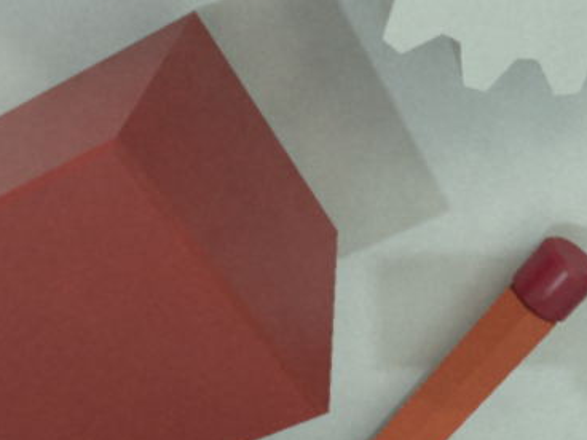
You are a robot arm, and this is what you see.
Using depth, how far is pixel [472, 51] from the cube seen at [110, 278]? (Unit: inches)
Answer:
1.8
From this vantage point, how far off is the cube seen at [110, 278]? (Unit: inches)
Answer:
3.0
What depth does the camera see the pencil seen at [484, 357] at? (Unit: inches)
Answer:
4.6
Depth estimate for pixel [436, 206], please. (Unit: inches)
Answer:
4.5
